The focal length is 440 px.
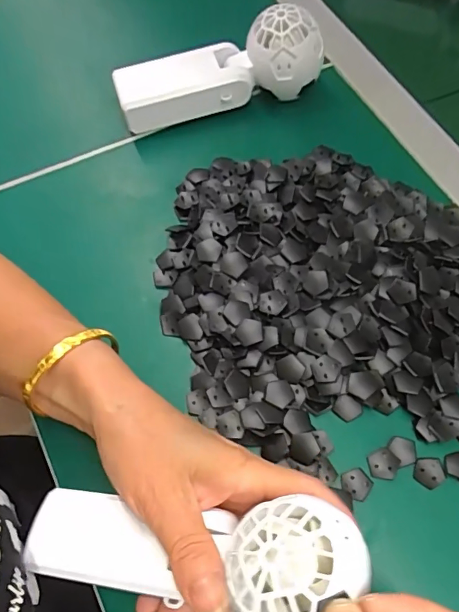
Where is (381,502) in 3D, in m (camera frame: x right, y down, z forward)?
(0.091, 0.118, 0.244)

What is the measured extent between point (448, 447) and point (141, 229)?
0.892 feet

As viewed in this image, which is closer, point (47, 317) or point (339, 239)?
point (47, 317)

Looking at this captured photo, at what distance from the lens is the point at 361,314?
0.29m

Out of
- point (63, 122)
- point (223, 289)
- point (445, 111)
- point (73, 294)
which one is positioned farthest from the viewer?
point (63, 122)

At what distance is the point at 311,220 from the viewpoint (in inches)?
13.64

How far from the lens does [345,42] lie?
0.46 meters

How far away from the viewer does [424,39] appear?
0.56 meters

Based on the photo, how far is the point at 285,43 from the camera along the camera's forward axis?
1.269 feet

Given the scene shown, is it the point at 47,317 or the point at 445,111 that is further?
the point at 445,111

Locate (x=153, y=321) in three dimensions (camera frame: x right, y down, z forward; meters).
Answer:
(-0.053, 0.013, 0.324)

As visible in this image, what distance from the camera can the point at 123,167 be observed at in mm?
404

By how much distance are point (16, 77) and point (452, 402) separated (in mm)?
688

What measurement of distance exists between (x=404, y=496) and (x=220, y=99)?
0.34m

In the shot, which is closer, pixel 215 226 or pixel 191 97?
pixel 215 226

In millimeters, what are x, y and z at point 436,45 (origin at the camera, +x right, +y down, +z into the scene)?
(243, -297, 553)

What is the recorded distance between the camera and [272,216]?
0.34m

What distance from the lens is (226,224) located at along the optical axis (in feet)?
1.09

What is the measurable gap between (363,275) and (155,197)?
17.6cm

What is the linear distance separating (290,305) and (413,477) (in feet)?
0.45

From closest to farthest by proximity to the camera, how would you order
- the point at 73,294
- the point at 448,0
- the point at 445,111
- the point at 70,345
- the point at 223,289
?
the point at 70,345 < the point at 223,289 < the point at 73,294 < the point at 445,111 < the point at 448,0

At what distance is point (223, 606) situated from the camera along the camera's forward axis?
0.552 feet

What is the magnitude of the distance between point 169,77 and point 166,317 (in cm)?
20.5
